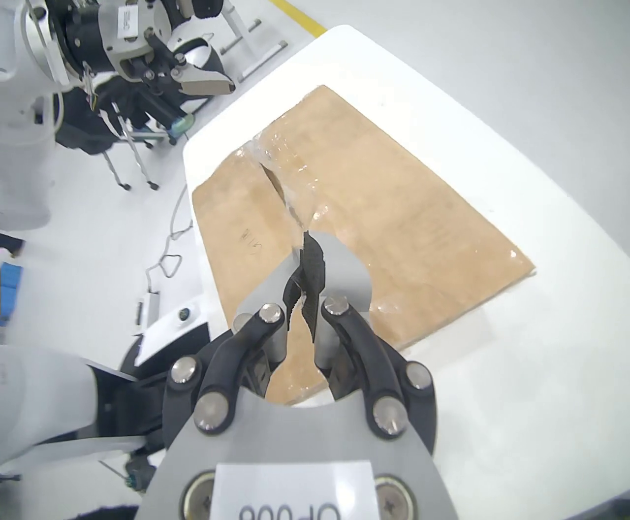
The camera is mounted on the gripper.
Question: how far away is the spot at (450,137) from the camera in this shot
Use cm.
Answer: 37

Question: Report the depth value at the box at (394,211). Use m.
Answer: 0.20

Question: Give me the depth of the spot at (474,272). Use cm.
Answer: 16

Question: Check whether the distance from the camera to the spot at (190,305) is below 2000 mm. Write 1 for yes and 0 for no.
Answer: 1

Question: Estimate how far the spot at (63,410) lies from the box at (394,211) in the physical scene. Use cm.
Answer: 70

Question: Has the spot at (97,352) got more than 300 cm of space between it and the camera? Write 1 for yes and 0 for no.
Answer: 0

